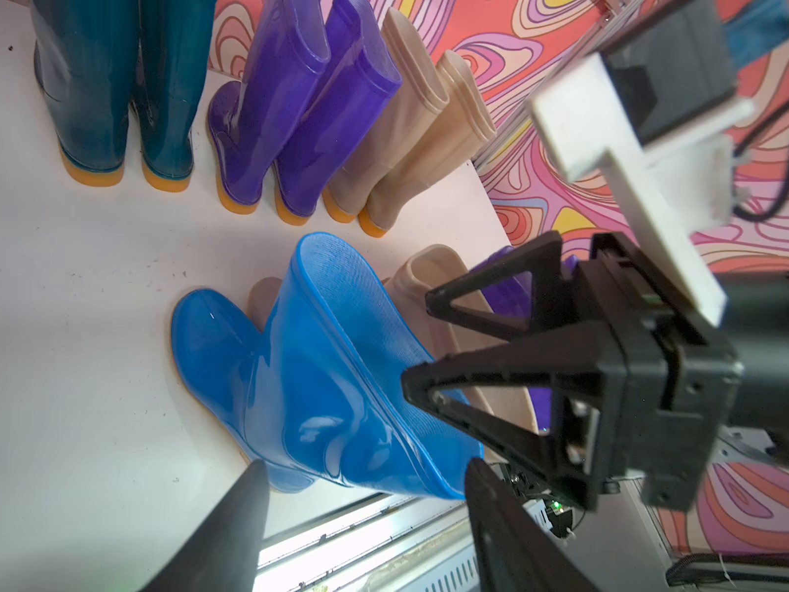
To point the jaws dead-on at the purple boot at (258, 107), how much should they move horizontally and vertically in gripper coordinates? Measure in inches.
4.8 in left, 3.6 in up
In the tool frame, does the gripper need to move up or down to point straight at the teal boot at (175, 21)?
up
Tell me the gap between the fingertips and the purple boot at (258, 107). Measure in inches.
~15.3 in
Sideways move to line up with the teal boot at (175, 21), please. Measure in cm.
16.4 cm left
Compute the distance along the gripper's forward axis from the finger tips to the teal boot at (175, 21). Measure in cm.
~29.1 cm
